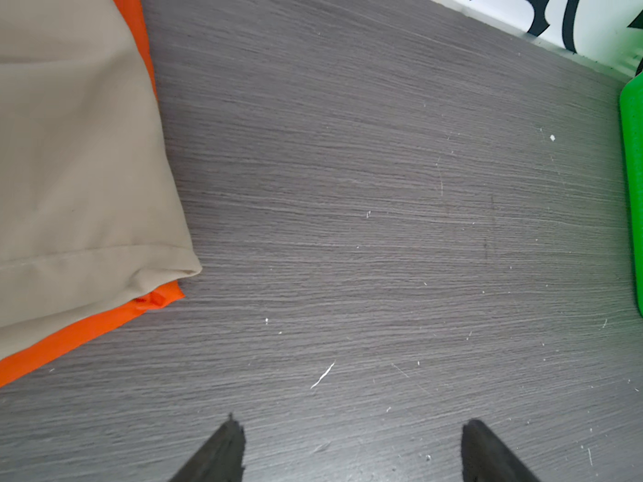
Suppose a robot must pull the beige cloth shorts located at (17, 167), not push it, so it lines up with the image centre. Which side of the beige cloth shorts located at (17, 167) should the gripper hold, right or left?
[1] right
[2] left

1

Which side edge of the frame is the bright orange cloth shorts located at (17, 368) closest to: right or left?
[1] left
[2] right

1

